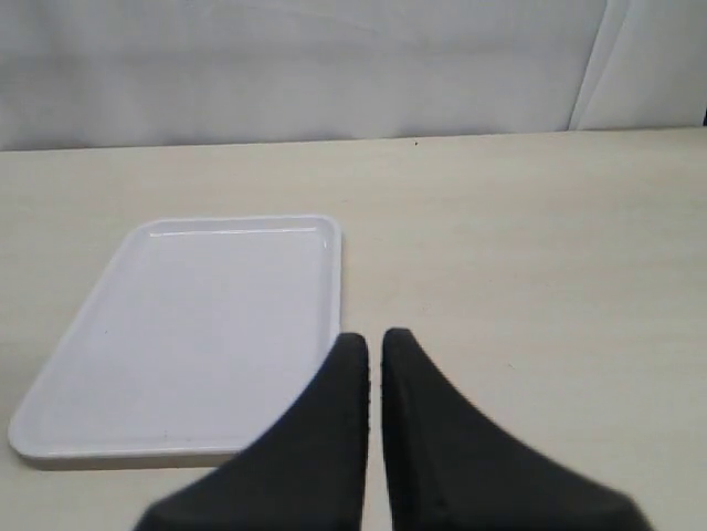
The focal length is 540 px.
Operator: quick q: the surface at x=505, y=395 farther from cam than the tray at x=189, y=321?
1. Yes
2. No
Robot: 2
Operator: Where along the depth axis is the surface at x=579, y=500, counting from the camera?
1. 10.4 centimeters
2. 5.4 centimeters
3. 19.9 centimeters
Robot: 2
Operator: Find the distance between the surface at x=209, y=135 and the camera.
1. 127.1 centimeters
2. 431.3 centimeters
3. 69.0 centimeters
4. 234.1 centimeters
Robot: 3
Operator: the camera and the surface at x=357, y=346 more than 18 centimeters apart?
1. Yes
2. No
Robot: 2
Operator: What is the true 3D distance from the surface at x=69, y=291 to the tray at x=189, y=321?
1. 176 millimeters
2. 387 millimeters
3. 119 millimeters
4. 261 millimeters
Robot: 3
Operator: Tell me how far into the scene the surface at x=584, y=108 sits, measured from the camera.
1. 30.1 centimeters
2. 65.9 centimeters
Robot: 2
